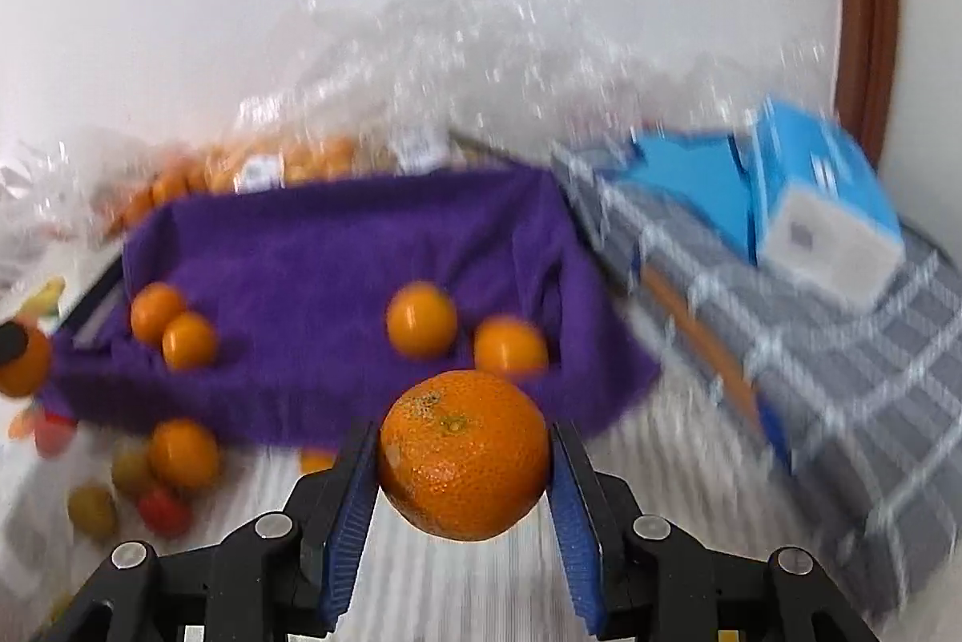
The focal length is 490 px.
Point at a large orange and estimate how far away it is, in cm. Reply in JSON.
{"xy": [464, 469], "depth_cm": 9.5}
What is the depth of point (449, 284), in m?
0.286
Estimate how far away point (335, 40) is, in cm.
43.2
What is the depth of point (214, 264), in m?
0.342
